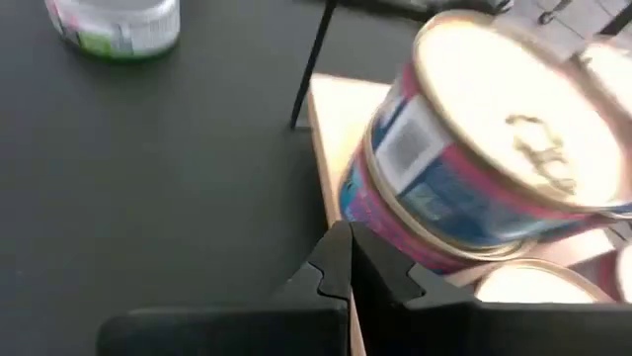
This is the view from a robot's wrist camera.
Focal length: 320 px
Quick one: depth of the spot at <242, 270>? The camera sees the spot at <242, 270> at a depth of 17.8 cm.
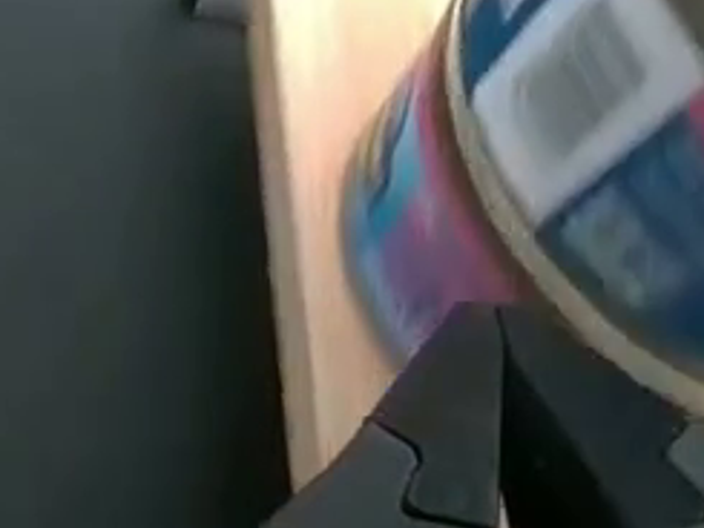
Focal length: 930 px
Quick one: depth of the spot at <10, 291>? The camera sees the spot at <10, 291> at a depth of 17.6 cm.
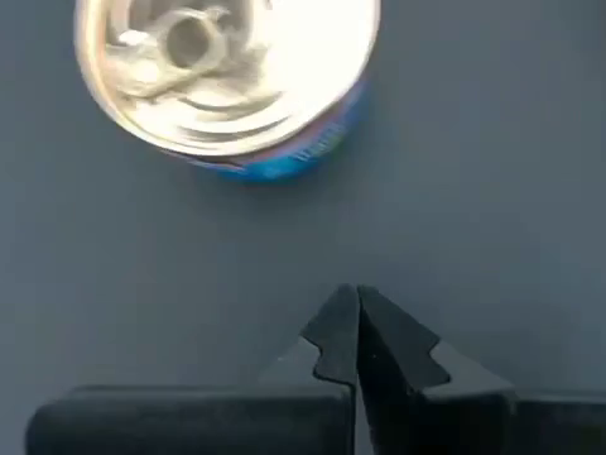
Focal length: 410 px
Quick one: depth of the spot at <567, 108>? The camera sees the spot at <567, 108> at a depth of 14.2 cm.
